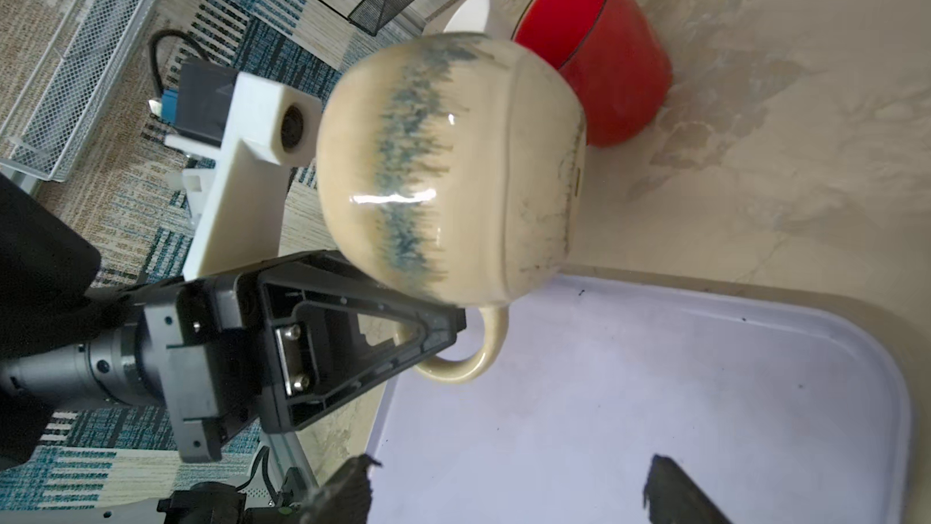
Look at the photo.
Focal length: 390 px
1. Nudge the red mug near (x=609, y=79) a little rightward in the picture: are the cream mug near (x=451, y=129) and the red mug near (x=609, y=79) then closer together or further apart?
further apart
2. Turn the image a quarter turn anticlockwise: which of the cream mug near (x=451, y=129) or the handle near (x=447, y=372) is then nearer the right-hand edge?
the handle
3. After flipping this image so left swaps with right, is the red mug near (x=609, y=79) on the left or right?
left
